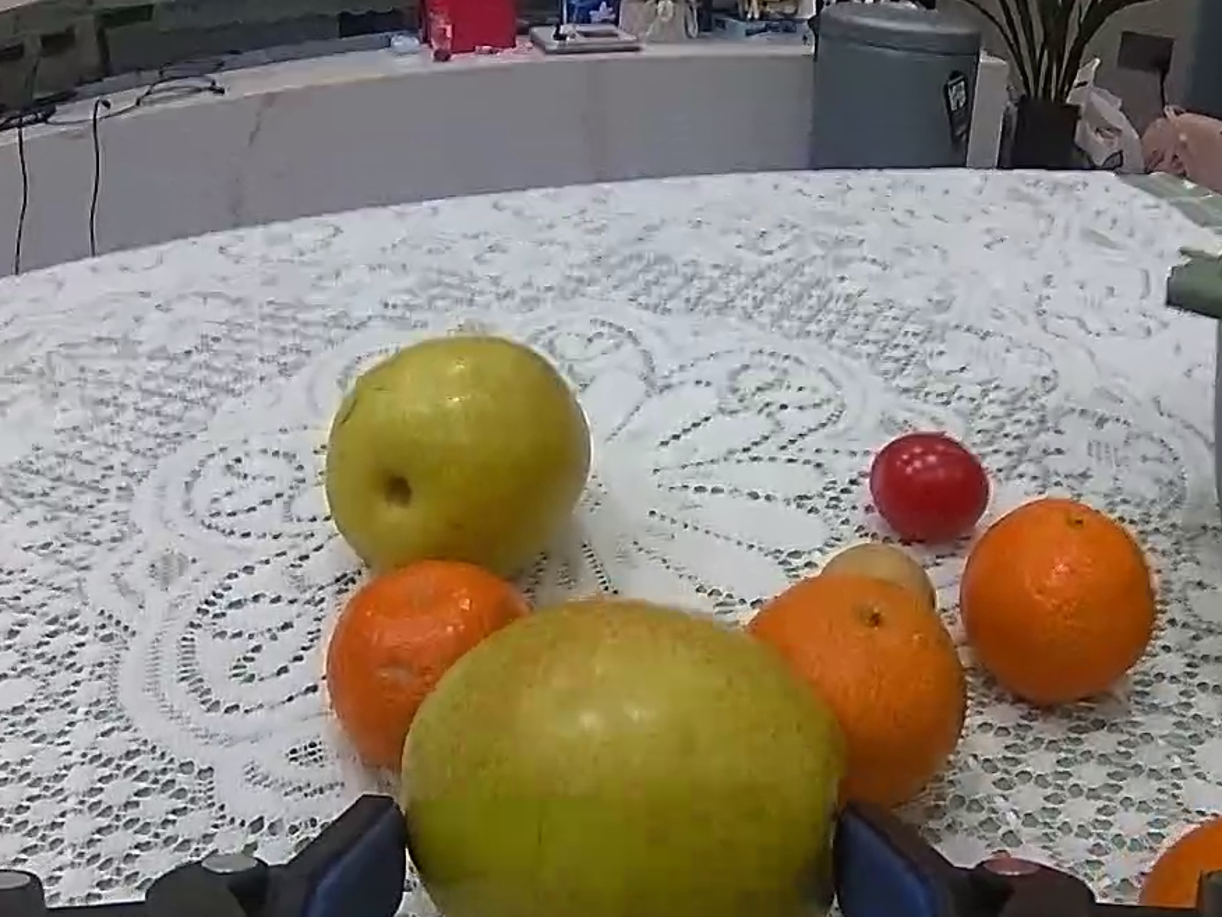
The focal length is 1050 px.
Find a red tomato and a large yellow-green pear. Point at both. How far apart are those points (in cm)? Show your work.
Red tomato: at (929, 486), depth ≈ 26.0 cm
Large yellow-green pear: at (620, 787), depth ≈ 12.9 cm
Gap in the image plane ≈ 9.2 cm
Depth gap = 26.0 − 12.9 = 13.1 cm
Straight-line distance = √(gap in the image plane² + depth gap²) = √(9.2² + 13.1²) = 16.0 cm
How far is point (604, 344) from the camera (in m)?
0.365
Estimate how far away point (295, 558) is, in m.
0.263
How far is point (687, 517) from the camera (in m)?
0.280
